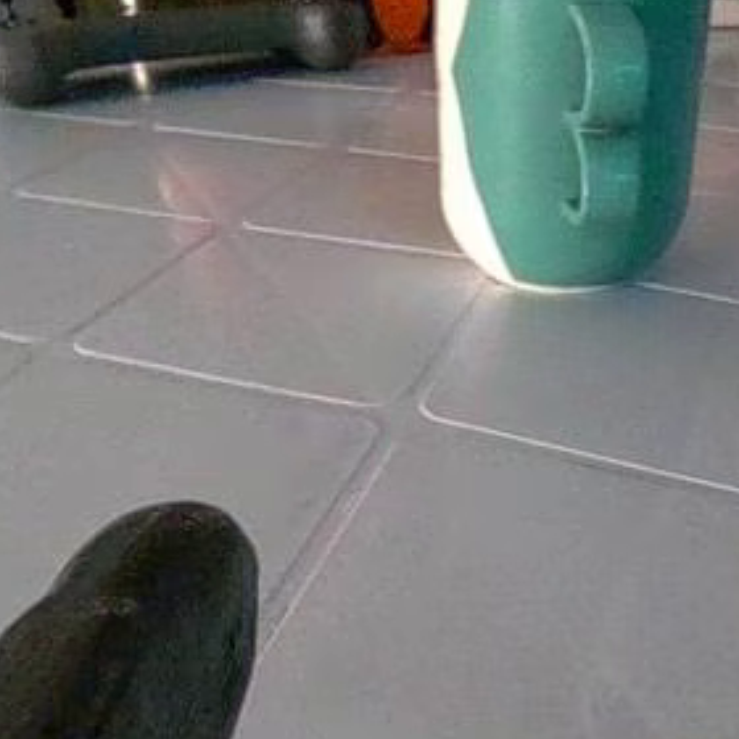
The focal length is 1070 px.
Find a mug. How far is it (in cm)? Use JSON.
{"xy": [566, 30], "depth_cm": 26.5}
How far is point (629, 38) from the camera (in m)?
0.263
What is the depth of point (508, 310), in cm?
31.2
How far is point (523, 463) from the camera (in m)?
0.241
